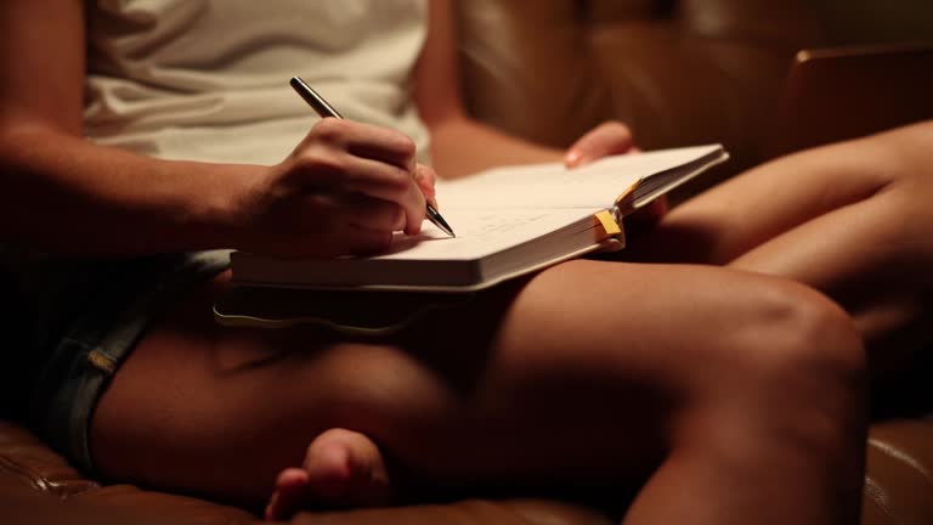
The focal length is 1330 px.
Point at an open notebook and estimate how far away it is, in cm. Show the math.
Position in the image: (501, 225)
Edge pixels: (238, 283), (727, 156)
Size in pixels = √((727 - 238)² + (283 - 156)²) = 505 px
Physical size ≈ 25.9 cm
Distance from the camera = focal length × physical size / size in pixels = 1330 × 25.9 / 505 = 68.2 cm
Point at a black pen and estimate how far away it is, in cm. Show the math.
Position in the image: (334, 113)
Edge pixels: (292, 77), (456, 236)
Size in pixels = √((456 - 292)² + (236 - 77)²) = 228 px
Physical size ≈ 12.2 cm
Distance from the camera = focal length × physical size / size in pixels = 1330 × 12.2 / 228 = 71.2 cm
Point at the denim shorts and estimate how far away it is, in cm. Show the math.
Position in the image: (106, 343)
Edge pixels: (38, 433), (191, 253)
Size in pixels = √((191 - 38)² + (433 - 253)²) = 236 px
Physical size ≈ 13.4 cm
Distance from the camera = focal length × physical size / size in pixels = 1330 × 13.4 / 236 = 75.5 cm
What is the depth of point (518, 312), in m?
0.649
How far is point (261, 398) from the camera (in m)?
0.688
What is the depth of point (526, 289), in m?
0.657
